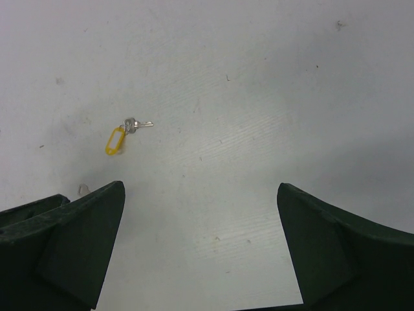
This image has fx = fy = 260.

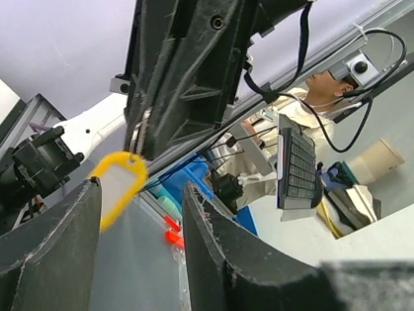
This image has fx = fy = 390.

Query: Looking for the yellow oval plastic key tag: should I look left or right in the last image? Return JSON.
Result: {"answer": "left"}
